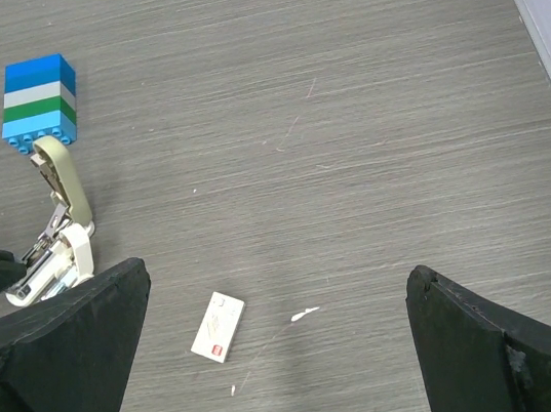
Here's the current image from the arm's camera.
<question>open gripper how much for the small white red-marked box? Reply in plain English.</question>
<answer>The physical width of the small white red-marked box comes out to 3.0 cm.</answer>
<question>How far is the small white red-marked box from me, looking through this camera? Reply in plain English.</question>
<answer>The camera sees the small white red-marked box at a depth of 38.5 cm.</answer>
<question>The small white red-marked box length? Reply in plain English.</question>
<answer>The longest side of the small white red-marked box is approximately 5.4 cm.</answer>
